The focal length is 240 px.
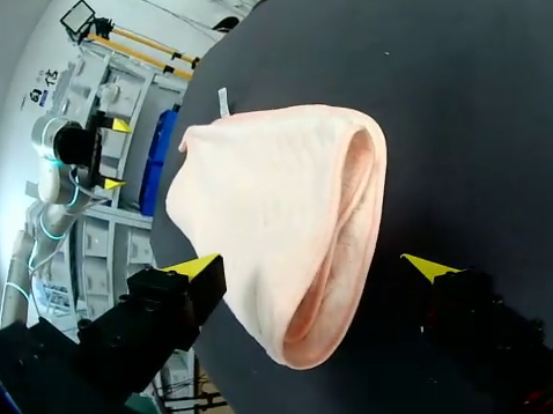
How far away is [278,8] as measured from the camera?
1.062 ft

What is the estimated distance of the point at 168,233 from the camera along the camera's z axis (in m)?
0.57

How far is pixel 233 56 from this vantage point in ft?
1.44

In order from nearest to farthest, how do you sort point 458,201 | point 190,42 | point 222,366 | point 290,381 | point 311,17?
1. point 458,201
2. point 290,381
3. point 311,17
4. point 222,366
5. point 190,42

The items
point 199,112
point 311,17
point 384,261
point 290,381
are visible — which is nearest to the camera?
point 384,261

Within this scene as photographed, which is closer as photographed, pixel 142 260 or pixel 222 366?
pixel 222 366

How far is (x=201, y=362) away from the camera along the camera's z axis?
1.151ft

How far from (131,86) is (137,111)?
0.792 ft

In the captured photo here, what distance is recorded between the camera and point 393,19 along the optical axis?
13.9 centimetres

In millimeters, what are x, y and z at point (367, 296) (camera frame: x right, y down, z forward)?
(54, 57, 137)

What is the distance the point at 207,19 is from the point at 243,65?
85.60 inches

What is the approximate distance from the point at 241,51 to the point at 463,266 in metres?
0.49

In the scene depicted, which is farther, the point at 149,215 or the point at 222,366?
the point at 149,215

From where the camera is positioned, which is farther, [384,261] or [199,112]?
[199,112]

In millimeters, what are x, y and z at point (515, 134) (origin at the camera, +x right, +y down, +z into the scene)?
(117, -32, 73)

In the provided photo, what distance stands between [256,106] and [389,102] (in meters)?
0.20

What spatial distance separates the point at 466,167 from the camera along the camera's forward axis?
0.317ft

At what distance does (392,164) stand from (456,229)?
0.187 ft

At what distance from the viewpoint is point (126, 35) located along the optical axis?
140.0 cm

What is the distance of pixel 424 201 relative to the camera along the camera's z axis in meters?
0.12

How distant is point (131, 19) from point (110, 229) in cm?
182.7

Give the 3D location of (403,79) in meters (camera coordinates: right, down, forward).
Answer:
(0.084, -0.086, 0.132)

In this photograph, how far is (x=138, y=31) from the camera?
148.4 cm
